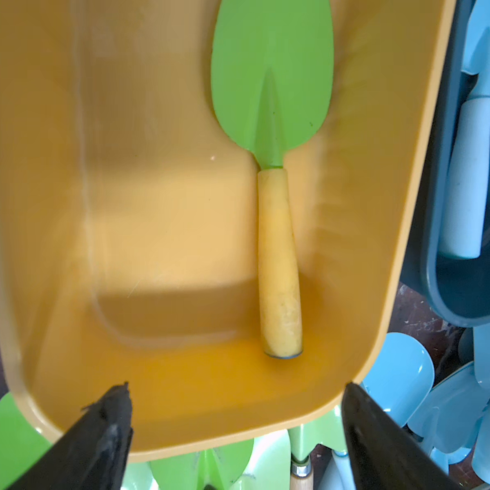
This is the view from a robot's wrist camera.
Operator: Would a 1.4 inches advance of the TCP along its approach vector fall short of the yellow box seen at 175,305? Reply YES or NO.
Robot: YES
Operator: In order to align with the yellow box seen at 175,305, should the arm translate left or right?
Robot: left
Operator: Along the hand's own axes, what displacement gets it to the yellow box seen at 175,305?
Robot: left by 1.5 inches, down by 0.9 inches, forward by 2.9 inches
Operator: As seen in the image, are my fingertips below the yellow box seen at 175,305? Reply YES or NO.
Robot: YES
